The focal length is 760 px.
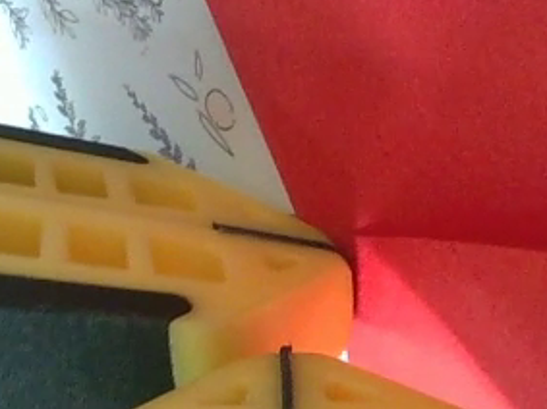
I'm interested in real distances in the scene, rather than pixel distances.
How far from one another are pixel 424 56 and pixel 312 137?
0.026 meters

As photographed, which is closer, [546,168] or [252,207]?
[546,168]

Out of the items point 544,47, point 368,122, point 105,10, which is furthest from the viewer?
point 105,10

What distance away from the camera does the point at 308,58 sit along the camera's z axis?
10.9 centimetres

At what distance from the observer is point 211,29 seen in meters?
0.123

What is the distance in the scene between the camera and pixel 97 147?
124 millimetres

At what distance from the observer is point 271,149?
0.123 metres

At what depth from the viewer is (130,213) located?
10.7cm

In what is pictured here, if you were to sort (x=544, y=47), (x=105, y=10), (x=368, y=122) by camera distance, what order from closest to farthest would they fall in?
1. (x=544, y=47)
2. (x=368, y=122)
3. (x=105, y=10)

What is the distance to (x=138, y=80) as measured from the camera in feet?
0.475

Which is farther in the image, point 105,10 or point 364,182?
point 105,10

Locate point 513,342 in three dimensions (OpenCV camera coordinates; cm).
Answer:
(3.1, 1.8, 10.1)

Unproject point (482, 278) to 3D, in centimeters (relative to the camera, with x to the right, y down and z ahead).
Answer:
(2.8, 1.0, 10.2)

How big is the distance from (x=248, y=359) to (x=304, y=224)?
1.45 inches

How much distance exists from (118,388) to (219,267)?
23 mm

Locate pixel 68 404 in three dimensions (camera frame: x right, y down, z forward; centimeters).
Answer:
(-2.2, 2.1, 8.5)

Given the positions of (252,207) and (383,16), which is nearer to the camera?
(383,16)

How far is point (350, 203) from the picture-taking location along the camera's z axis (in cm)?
11.4

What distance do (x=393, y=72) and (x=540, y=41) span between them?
21 millimetres

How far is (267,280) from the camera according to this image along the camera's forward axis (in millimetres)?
102

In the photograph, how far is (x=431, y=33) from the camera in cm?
9.2

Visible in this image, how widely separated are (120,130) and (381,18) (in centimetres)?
7.5

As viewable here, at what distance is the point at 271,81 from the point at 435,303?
41mm
